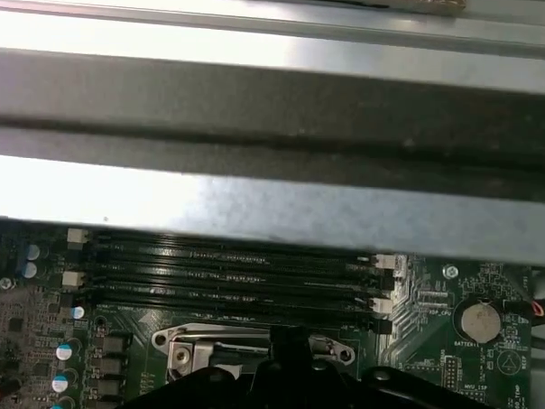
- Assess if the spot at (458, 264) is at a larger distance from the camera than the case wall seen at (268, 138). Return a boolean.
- True
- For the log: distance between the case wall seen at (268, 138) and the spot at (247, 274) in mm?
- Just about 151 mm.
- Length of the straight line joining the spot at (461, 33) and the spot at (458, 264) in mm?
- That's roughly 142 mm.
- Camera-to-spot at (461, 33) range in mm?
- It's roughly 221 mm from the lens.
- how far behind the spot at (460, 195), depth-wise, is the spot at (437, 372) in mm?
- by 143 mm
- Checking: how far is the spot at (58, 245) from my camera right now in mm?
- Somewhere near 182 mm.
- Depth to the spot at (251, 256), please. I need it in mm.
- Its depth is about 183 mm.
